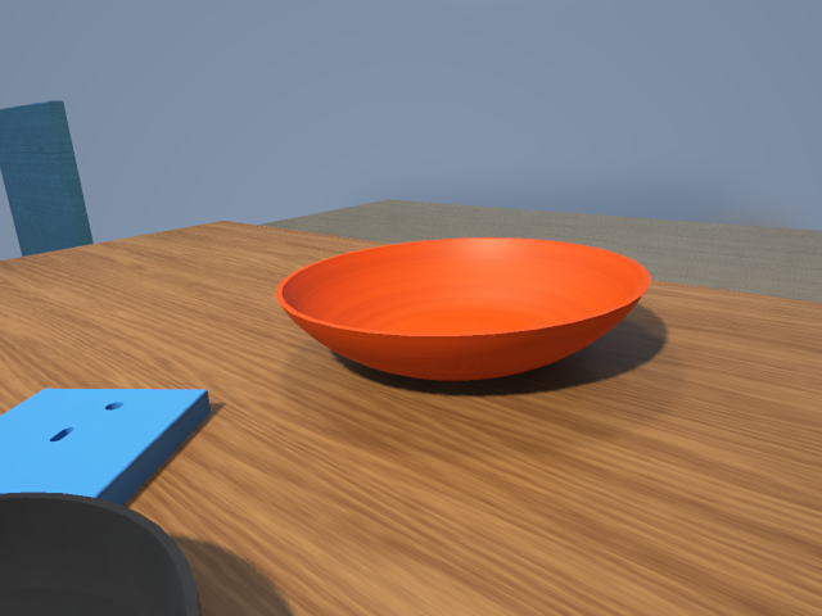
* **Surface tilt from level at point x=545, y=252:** 58 deg
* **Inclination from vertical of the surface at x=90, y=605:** 90 deg
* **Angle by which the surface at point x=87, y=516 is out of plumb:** 1 deg
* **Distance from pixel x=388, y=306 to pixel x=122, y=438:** 17.1 centimetres
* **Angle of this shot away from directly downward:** 73 deg
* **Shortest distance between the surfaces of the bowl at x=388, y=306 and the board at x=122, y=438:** 4.6 centimetres
